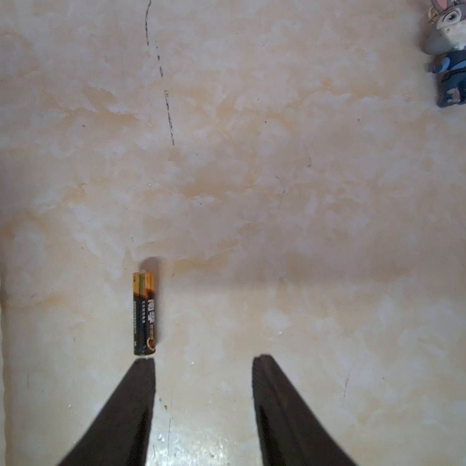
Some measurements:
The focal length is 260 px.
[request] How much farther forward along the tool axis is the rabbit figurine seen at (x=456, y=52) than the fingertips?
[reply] 16 cm
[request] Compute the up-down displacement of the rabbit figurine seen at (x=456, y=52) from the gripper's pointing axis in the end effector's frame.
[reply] Up: 11 cm
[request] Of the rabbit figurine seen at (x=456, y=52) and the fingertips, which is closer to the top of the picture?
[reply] The rabbit figurine seen at (x=456, y=52)
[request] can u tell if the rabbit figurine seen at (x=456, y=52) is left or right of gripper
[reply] Right
